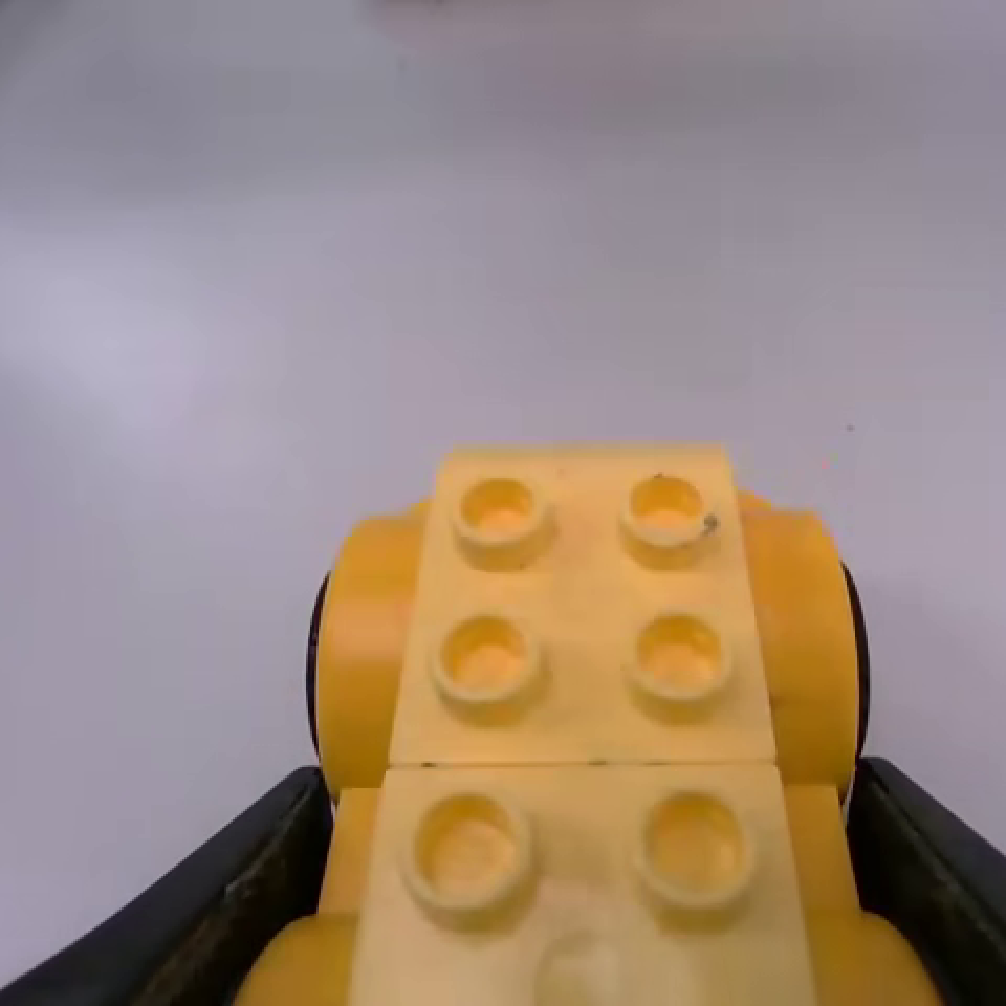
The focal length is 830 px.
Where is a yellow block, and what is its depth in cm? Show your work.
Pixel: (351, 839)
Edges: (339, 913), (357, 788)
Apparent span = √((357 − 339)² + (913 − 788)²) = 126 px
Physical span ≈ 1.2 cm
Distance = focal length × physical span / apparent span = 830 × 1.2 / 126 = 7.9 cm
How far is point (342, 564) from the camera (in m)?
0.088
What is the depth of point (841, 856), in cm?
7.4
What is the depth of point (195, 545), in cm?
13.8
